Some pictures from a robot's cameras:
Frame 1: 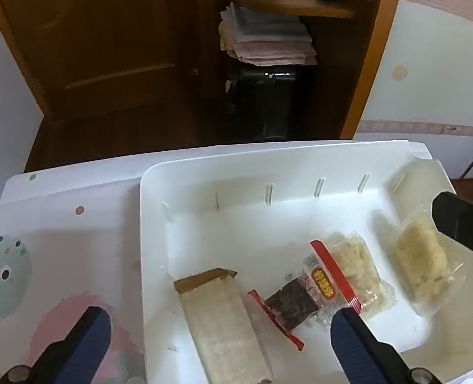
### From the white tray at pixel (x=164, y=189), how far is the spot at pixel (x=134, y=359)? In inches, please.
6.8

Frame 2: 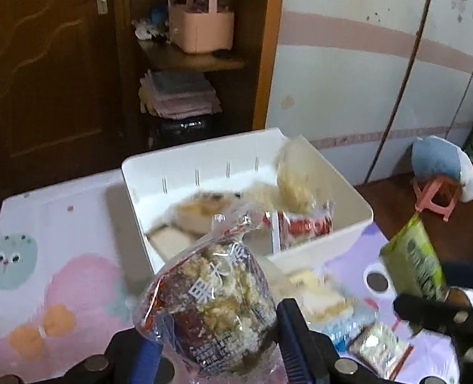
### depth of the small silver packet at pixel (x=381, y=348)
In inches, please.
13.3

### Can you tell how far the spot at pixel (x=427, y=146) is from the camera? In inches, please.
57.7

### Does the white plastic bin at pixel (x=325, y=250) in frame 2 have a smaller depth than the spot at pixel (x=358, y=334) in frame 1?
no

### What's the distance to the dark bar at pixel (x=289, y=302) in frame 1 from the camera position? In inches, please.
10.6

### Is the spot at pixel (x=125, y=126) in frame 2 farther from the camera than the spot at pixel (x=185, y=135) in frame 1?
yes

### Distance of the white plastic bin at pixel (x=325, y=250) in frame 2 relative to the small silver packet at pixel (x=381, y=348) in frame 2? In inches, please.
6.2

